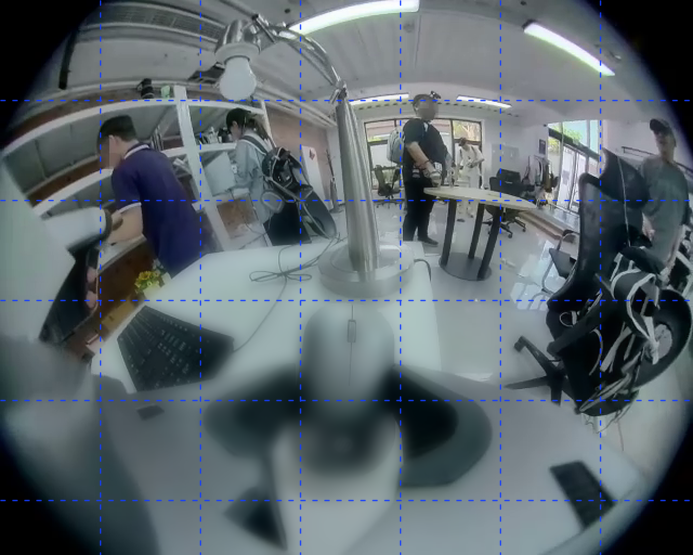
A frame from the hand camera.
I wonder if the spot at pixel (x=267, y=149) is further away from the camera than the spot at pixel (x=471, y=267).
No
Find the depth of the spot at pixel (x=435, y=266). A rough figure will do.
160 centimeters
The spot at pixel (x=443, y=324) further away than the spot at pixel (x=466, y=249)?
No
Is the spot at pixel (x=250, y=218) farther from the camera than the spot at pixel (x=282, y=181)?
Yes
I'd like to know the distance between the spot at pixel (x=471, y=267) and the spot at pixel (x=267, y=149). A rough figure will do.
206 centimeters
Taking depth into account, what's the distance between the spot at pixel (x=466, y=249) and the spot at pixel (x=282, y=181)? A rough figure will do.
213 centimeters
